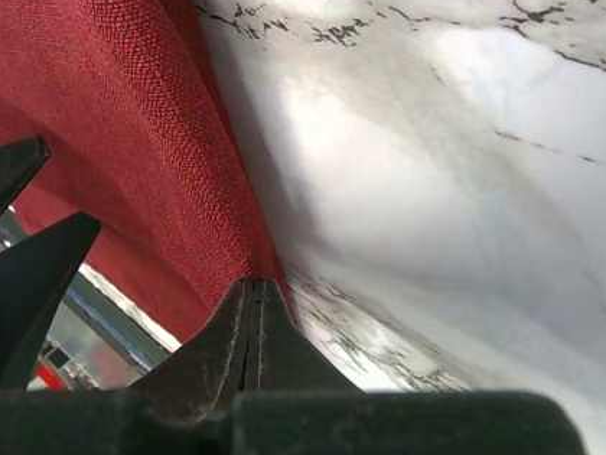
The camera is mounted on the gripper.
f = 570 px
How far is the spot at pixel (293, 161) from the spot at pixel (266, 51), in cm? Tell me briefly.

Looks like 3 centimeters.

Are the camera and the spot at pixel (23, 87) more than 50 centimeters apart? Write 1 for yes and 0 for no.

0

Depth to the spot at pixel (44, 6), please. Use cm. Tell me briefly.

Maybe 16 centimeters.

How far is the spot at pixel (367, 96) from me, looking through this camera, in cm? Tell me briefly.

The camera is 10 centimeters from the spot at pixel (367, 96).

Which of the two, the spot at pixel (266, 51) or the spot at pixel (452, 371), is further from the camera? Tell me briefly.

The more distant is the spot at pixel (452, 371).

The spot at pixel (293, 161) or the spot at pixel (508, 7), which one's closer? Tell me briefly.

Pretty sure it's the spot at pixel (508, 7).

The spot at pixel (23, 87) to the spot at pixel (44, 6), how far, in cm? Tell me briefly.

It's about 6 centimeters.

